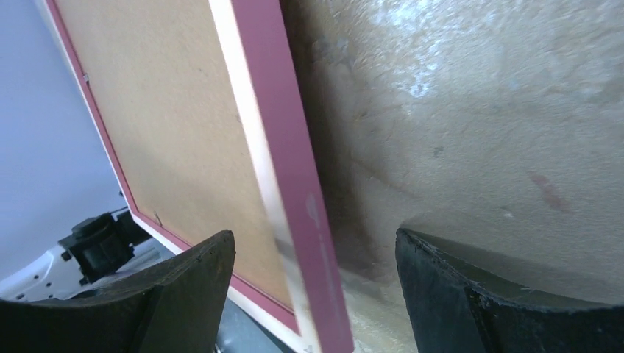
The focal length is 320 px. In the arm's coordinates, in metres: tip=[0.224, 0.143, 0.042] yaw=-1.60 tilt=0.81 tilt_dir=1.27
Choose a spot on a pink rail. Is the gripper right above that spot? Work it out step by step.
Pink rail: at (287, 176)
Going straight down, the gripper lands at: (310, 234)
Error right in the picture ~ -0.010 m
Error up in the picture ~ 0.030 m
Picture right, in the arm's axes = (cos(yaw), sin(yaw)) = (cos(-1.60), sin(-1.60)) = (-0.029, -1.000)
Picture up, in the arm's axes = (-sin(yaw), cos(yaw)) = (1.000, -0.029)
Move = error right * picture right + error up * picture up = -0.010 * (-0.029, -1.000) + 0.030 * (1.000, -0.029) = (0.030, 0.009) m
Target = tip + move = (0.224, 0.143) + (0.030, 0.009) = (0.254, 0.152) m
Length of the move = sqrt(0.030**2 + 0.009**2) = 0.031 m
Lined up (within 0.02 m)? 0.031 >= 0.02, so no
